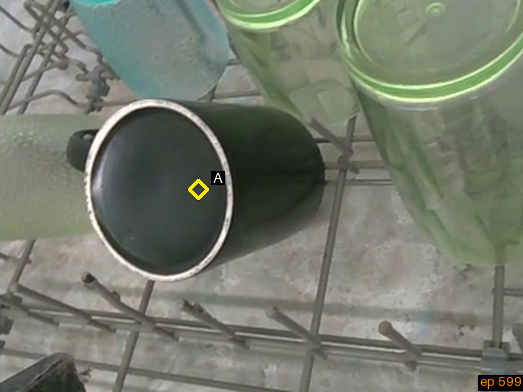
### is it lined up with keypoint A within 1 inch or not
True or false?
false

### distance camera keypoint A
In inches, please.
9.1 inches

